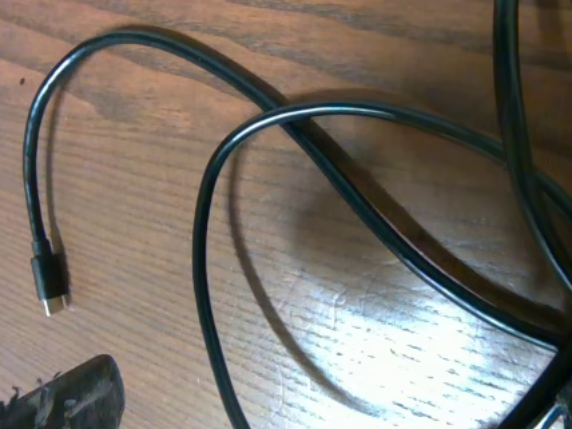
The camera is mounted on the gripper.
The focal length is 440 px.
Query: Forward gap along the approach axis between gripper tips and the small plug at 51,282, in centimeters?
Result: 8 centimeters.
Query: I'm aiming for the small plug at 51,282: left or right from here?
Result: Left.
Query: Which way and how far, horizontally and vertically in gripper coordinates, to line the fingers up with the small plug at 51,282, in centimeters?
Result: Left 12 centimeters, down 2 centimeters.
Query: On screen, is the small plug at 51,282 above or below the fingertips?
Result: Above.
